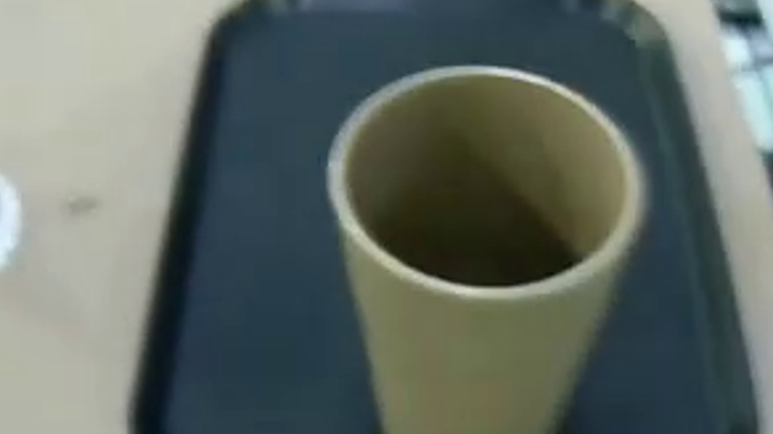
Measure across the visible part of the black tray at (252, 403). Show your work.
True size ≈ 26.4 cm
Opposite edges: (160, 265), (726, 265)
Size in pixels = 726 − 160 = 566 px
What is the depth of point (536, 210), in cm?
32.2
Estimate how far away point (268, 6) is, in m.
0.56
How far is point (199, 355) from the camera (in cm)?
42.8
